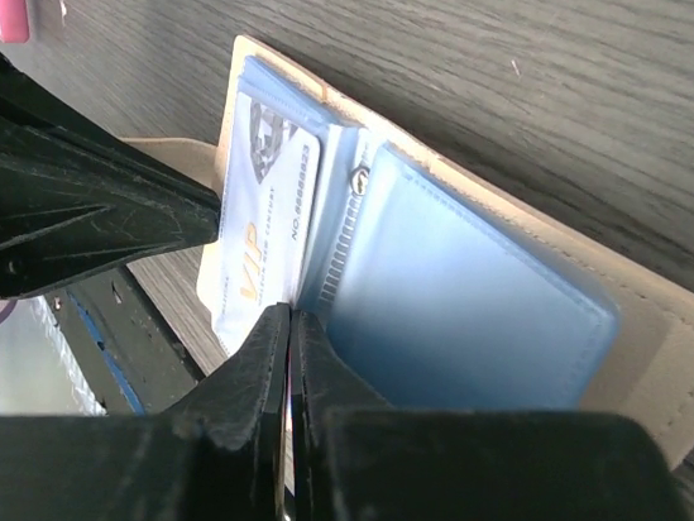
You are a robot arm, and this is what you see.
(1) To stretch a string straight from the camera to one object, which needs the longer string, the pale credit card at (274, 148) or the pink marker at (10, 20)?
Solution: the pink marker
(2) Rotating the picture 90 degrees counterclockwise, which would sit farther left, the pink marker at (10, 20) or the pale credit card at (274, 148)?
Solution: the pink marker
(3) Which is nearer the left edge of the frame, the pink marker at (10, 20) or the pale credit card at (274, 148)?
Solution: the pink marker
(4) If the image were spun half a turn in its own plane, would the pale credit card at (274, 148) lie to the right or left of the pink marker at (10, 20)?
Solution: left
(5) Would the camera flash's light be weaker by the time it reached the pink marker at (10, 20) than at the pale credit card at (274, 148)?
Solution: yes
